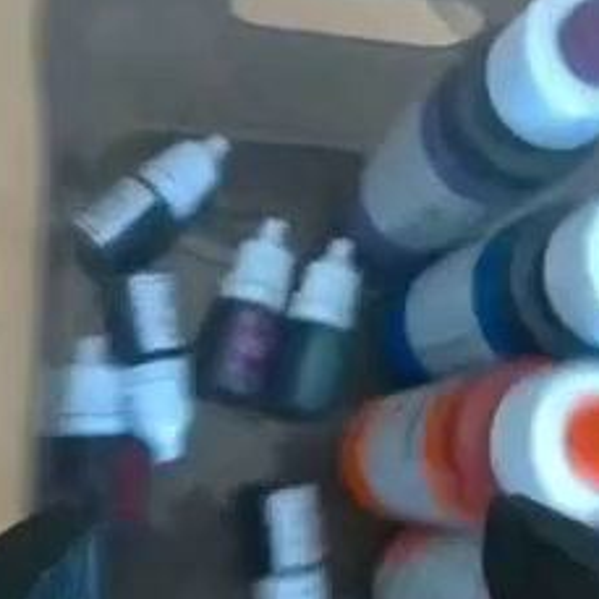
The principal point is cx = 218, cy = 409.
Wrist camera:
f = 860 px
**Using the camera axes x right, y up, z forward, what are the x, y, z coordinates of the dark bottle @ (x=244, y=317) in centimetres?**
(0.8, 2.2, 22.8)

